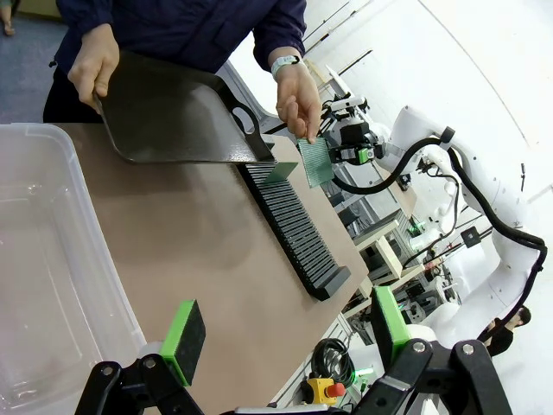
Range to the spot at (28,209)?
(1) 33.8 cm
(2) 20.2 cm
-> (1) 33.8 cm
Which one's nearer, the spot at (191,196) or the spot at (475,45)?
(1) the spot at (191,196)
(2) the spot at (475,45)
-> (1) the spot at (191,196)
Compute the depth of the spot at (430,66) in camera coordinates.
(1) 474.0 cm
(2) 1286.3 cm
(3) 780.9 cm
(4) 287.8 cm
-> (4) 287.8 cm
For this image, is the camera closer to the spot at (322,300) or not, when compared with the spot at (300,68)?
(1) Yes
(2) No
-> (2) No
From the camera, how far is the spot at (270,207)?
(1) 78.1 cm
(2) 378.0 cm
(3) 831.3 cm
(4) 171.9 cm
-> (1) 78.1 cm
Work out how far the spot at (475,45) is from the spot at (322,300).
(1) 343.1 cm
(2) 157.9 cm
(3) 505.8 cm
(4) 232.8 cm
-> (1) 343.1 cm
